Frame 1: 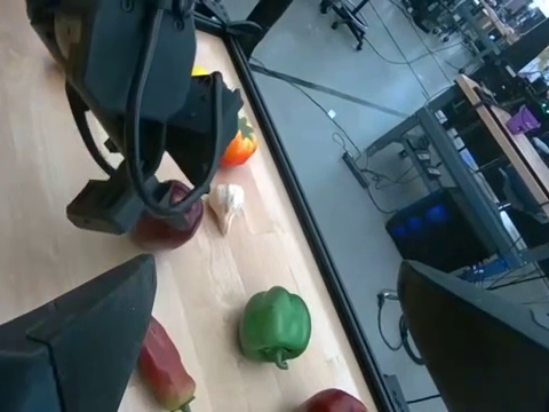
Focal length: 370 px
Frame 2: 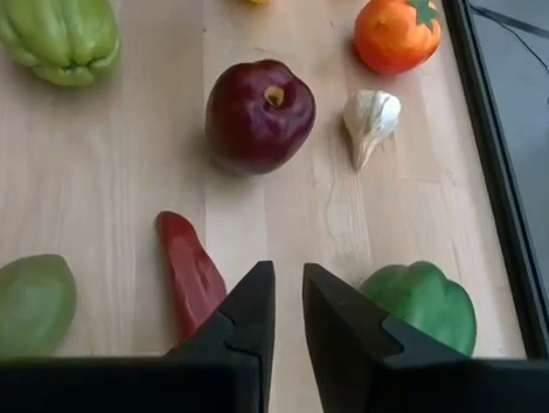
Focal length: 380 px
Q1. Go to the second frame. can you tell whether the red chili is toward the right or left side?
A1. left

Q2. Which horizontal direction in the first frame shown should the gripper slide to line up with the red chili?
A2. left

